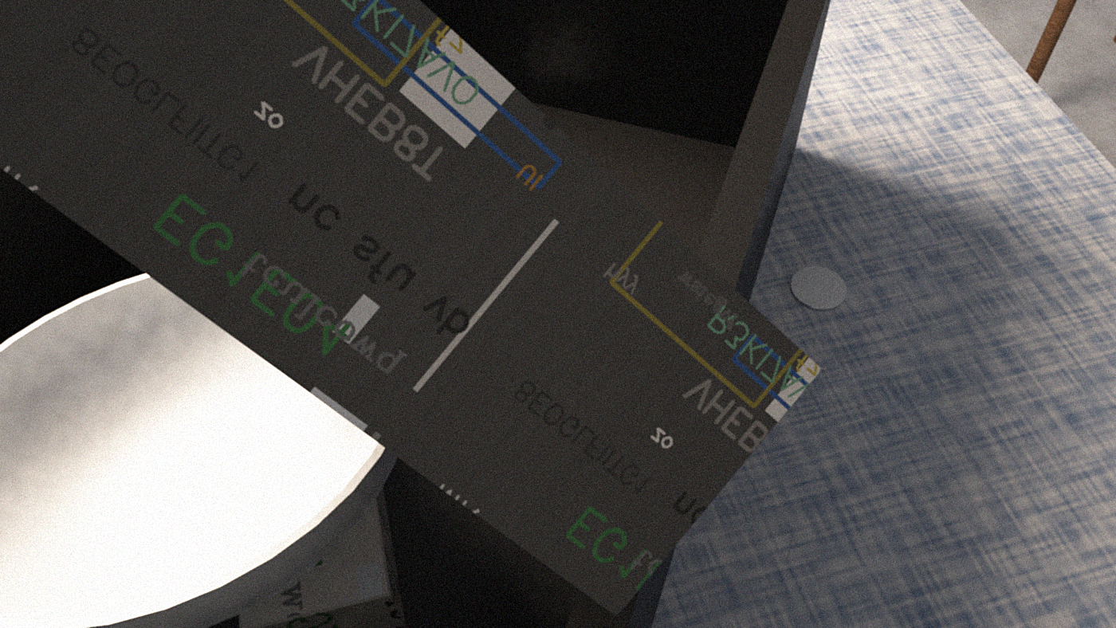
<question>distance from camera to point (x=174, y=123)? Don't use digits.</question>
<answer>Fourteen centimetres</answer>
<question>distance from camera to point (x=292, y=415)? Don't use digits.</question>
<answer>Thirty-five centimetres</answer>
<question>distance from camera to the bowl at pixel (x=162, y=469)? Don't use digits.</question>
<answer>Thirty-three centimetres</answer>
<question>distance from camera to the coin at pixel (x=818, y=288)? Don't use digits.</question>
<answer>Forty-four centimetres</answer>
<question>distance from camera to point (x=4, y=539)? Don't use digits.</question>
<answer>Thirty centimetres</answer>
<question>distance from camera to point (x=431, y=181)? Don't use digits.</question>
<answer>Fifteen centimetres</answer>
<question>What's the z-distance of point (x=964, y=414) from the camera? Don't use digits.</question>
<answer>Forty centimetres</answer>
